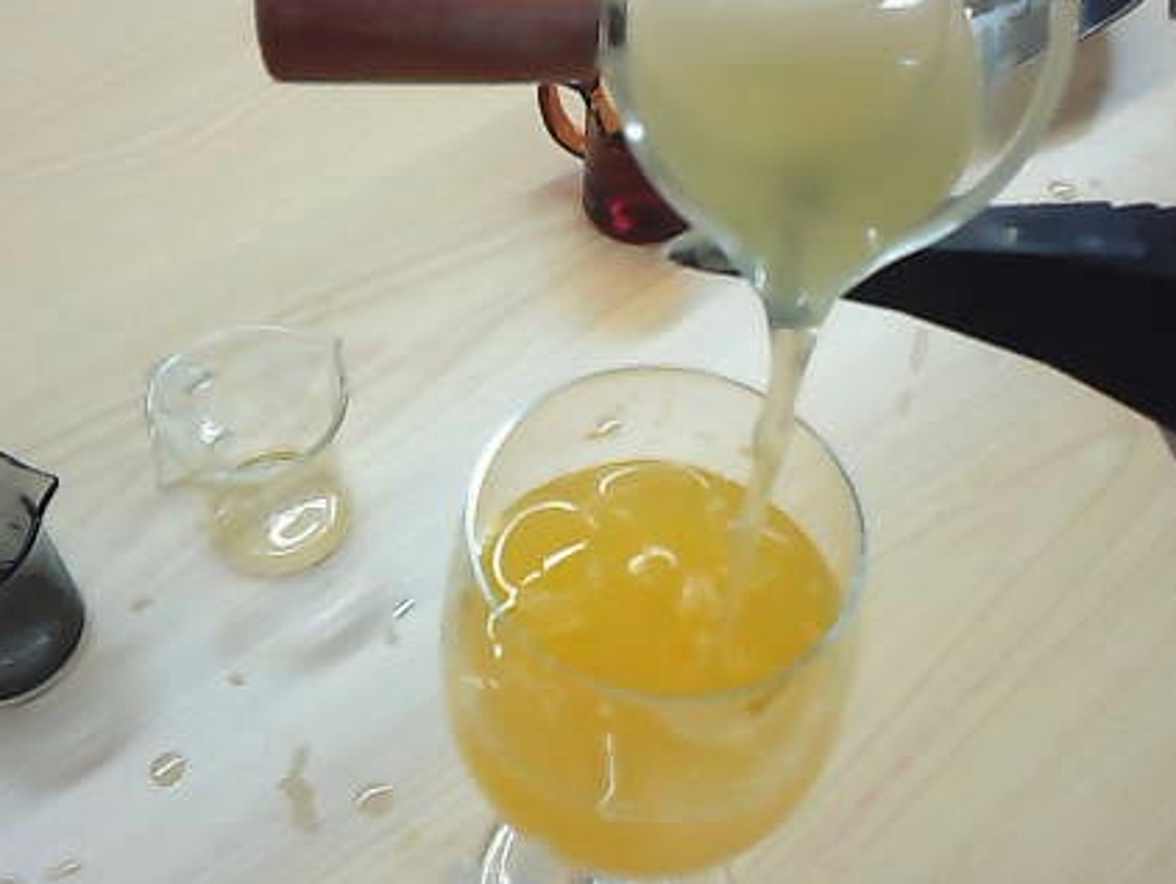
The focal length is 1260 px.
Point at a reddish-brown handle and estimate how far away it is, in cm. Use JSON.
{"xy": [344, 12], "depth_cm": 16.5}
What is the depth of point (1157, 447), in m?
0.469
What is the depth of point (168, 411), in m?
0.458
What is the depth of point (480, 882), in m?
0.364
